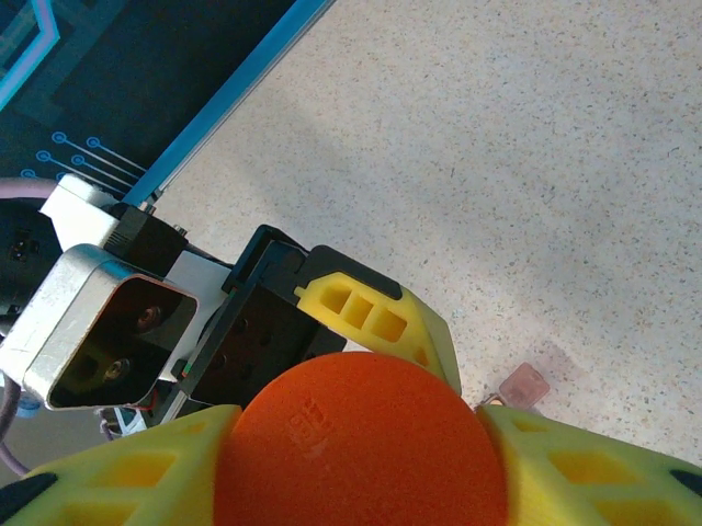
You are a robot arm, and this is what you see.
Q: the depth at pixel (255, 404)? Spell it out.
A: three inches
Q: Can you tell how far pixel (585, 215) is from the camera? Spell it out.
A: sixteen inches
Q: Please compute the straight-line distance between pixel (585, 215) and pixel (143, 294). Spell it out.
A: fifteen inches
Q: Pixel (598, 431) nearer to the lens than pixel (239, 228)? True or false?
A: true
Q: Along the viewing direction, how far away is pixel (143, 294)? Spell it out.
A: five inches
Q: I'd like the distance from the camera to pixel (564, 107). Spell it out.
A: seventeen inches
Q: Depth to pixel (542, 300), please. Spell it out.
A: fifteen inches
